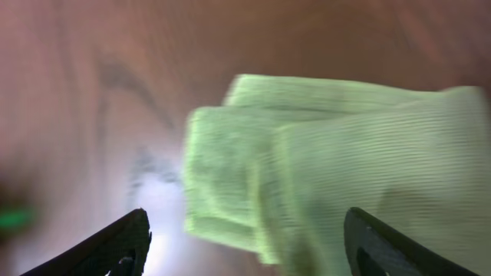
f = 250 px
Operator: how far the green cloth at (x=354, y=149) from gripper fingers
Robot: My estimate: 8 cm.
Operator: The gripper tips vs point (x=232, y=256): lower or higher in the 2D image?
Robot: The gripper tips are higher in the 2D image.
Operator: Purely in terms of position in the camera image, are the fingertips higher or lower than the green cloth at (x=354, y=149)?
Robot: The fingertips are lower in the camera image.
